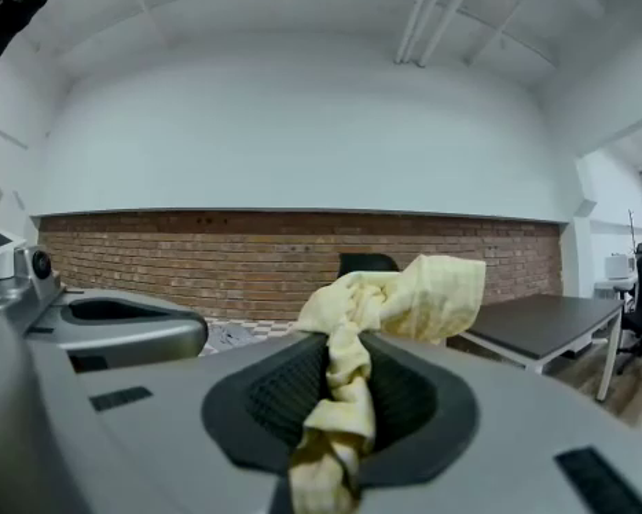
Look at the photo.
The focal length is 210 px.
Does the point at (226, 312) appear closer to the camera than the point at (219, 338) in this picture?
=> no
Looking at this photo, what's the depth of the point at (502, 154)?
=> approx. 116.0 centimetres
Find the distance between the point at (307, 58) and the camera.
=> approx. 114.0 centimetres
